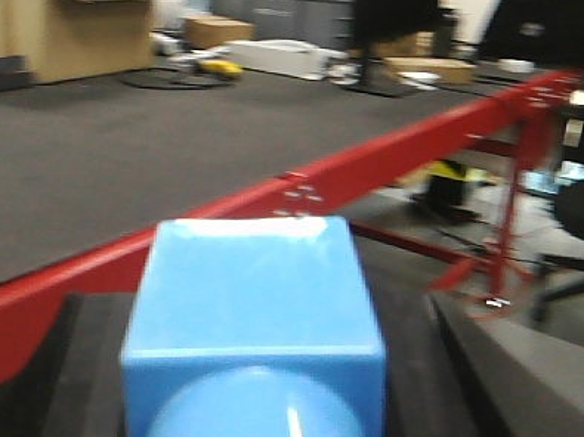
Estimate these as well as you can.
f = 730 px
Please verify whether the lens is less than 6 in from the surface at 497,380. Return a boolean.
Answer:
true
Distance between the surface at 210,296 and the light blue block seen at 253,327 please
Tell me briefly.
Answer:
I get 0.4 in.
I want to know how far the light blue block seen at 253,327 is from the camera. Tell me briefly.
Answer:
Roughly 3.7 in.
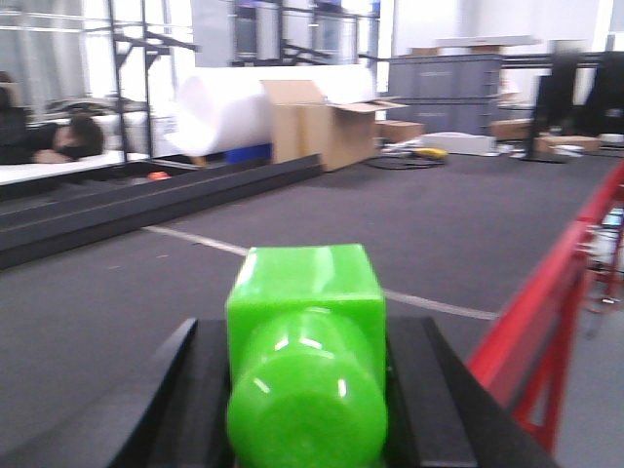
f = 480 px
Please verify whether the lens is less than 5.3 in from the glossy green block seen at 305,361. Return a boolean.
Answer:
true
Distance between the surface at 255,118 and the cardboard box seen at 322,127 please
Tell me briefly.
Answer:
I get 13.8 in.
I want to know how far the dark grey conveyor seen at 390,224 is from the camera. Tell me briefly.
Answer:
Roughly 50.0 in.
